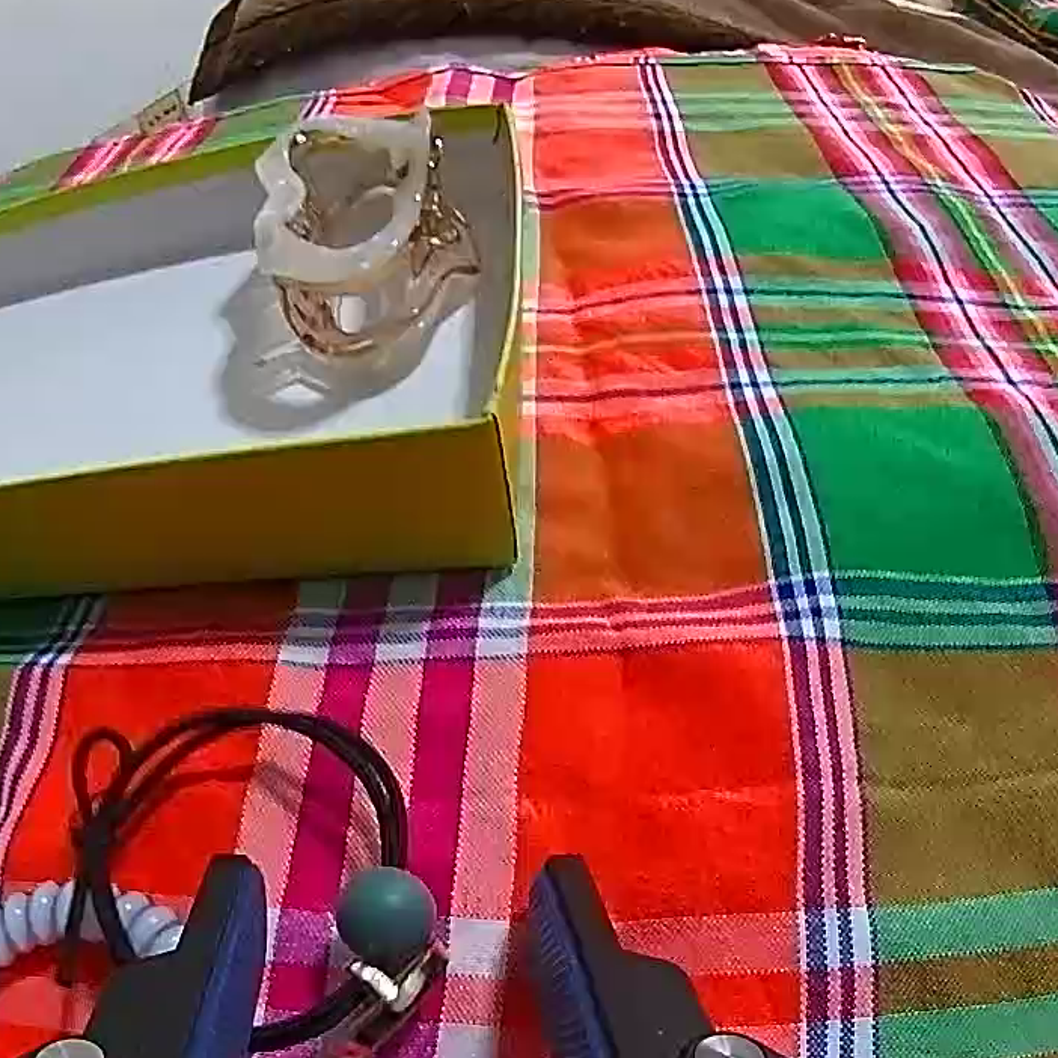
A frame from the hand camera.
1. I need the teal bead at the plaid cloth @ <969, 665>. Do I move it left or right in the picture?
right
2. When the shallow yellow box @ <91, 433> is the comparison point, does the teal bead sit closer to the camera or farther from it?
closer
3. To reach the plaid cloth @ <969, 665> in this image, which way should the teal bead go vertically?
up
